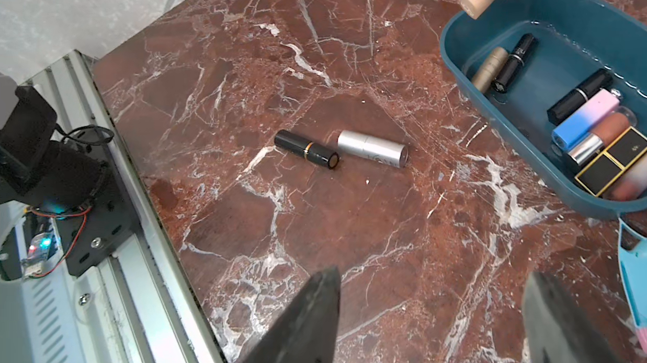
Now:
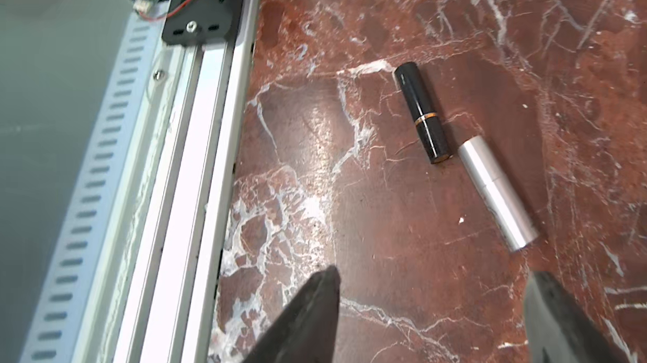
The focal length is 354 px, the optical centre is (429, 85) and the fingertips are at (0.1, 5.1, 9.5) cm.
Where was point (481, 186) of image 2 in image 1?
[364, 153]
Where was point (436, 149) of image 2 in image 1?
[328, 159]
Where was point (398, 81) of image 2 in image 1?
[282, 146]
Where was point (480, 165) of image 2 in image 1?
[355, 142]
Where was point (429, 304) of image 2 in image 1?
[378, 236]
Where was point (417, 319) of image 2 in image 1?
[377, 250]
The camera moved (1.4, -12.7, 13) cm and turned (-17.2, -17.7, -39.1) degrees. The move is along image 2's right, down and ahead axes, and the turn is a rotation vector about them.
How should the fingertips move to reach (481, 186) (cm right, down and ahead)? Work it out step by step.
Match in image 1: (364, 153)
Lens distortion: small
Corrected for the turn = (364, 153) rotated by (17.2, 17.7, 39.1) degrees = (474, 34)
Disparity in y = 34 - 186 = -152 px
Pixels from centre = 34 - 85 = -51 px
Depth = (focal length × move down - pixels from centre × move ahead) / disparity = (354 × (-12.7) - (-51) × 13) / (-152) = (-4495.8 - (-663)) / (-152) = -3832.8 / (-152) = 25.2 cm
Right of the camera ≈ 3.7 cm
Down from the camera ≈ 6.8 cm
Offset = (right, down, depth) - fingertips = (3.7, 6.8, 25.2) - (0.1, 5.1, 9.5) = (3.6, 1.7, 15.7) cm
Between the fingers? no
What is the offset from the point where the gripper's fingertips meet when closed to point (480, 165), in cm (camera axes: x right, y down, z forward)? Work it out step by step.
Match in image 1: (355, 142)
Lens distortion: small
Corrected for the turn = (355, 142) rotated by (17.2, 17.7, 39.1) degrees = (474, 19)
Disparity in y = 19 - 165 = -146 px
Pixels from centre = 19 - 85 = -66 px
Depth = (focal length × move down - pixels from centre × move ahead) / disparity = (354 × (-12.7) - (-66) × 13) / (-146) = (-4495.8 - (-858)) / (-146) = -3637.8 / (-146) = 24.9 cm
Right of the camera ≈ 3.6 cm
Down from the camera ≈ 5.3 cm
Offset = (right, down, depth) - fingertips = (3.6, 5.3, 24.9) - (0.1, 5.1, 9.5) = (3.5, 0.2, 15.4) cm
Between the fingers? no
